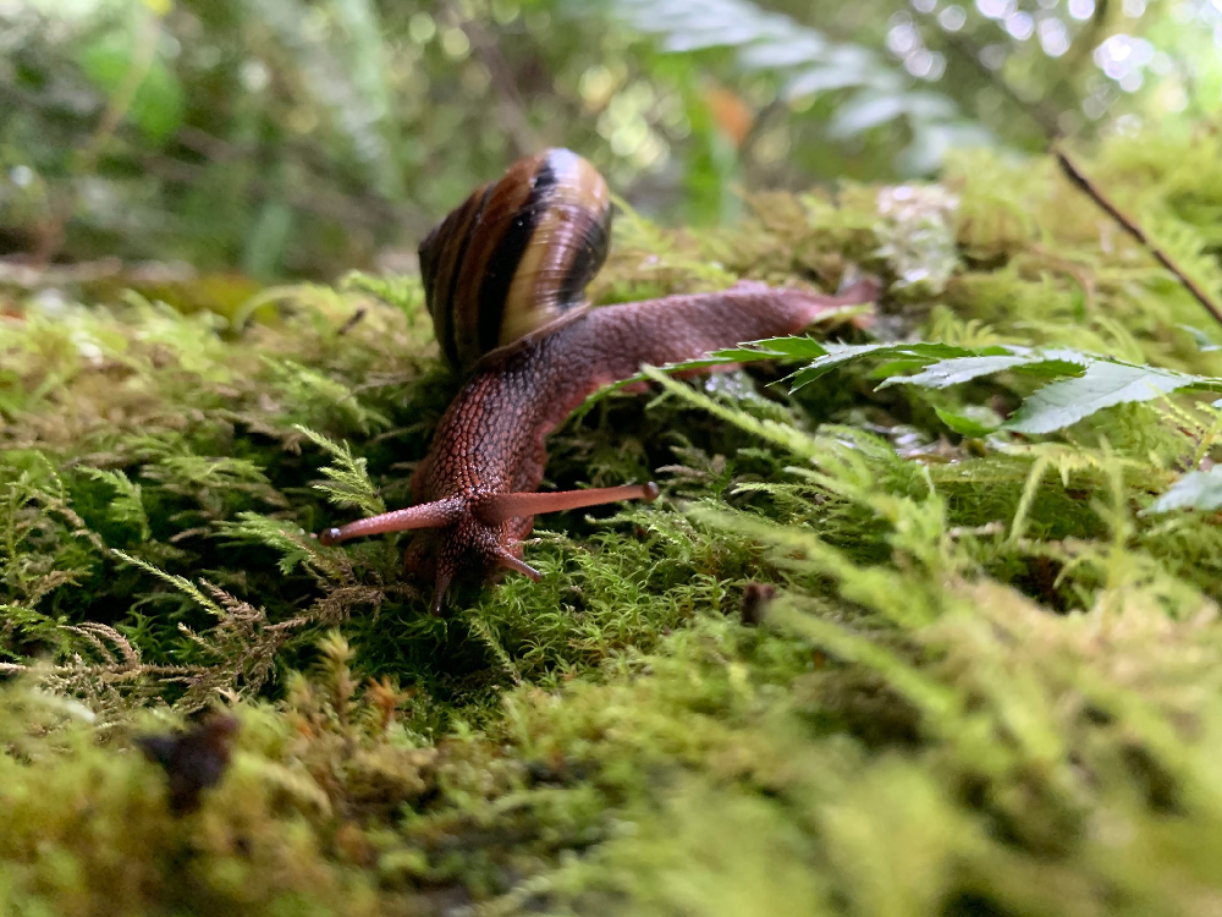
Q1. Compute the norm of the vector from the snail at (544, 360) to the striped snail shell at (516, 257).
A1. approx. 1.1 centimeters

Q2. closest to cam between the striped snail shell at (516, 257) and the spot at (1199, 675)?
A2. the spot at (1199, 675)

Q3. So how far is the spot at (1199, 675) from the spot at (490, 214)?
A3. approx. 7.5 centimeters

Q4. Measure the spot at (559, 558) to the spot at (240, 549), straight line.
A4. approx. 3.2 centimeters

